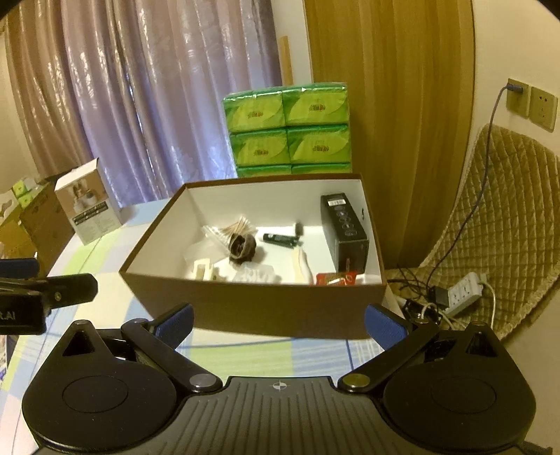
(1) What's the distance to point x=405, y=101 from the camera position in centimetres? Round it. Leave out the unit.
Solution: 55
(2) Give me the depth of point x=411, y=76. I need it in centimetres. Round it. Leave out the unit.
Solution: 51
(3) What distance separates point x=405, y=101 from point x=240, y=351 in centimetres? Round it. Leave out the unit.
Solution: 68
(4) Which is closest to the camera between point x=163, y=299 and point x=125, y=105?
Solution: point x=163, y=299
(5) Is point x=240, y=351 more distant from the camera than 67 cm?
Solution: no
